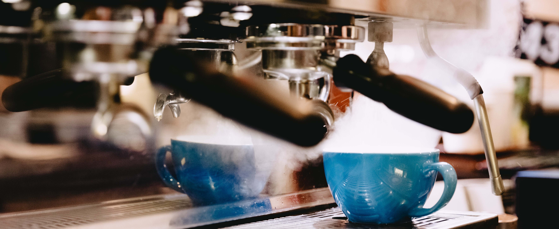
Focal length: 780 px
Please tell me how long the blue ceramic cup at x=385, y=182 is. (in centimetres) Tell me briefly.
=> Roughly 10.8 centimeters at its longest.
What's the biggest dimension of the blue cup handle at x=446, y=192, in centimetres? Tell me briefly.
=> Somewhere around 4.8 centimeters.
